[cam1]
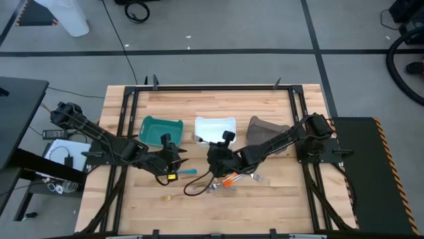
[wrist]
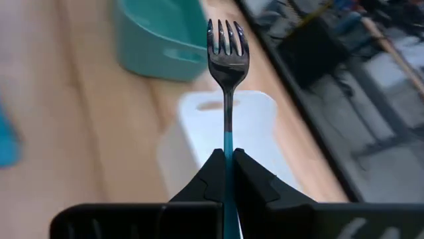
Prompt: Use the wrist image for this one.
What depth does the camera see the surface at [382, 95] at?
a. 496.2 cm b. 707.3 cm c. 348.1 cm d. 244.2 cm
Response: d

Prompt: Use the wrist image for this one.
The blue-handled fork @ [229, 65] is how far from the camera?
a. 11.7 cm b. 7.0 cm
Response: a

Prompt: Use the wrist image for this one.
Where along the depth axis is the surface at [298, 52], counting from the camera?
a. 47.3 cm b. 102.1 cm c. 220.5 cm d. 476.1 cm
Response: c

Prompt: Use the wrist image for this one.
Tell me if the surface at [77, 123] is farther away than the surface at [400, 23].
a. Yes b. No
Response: b

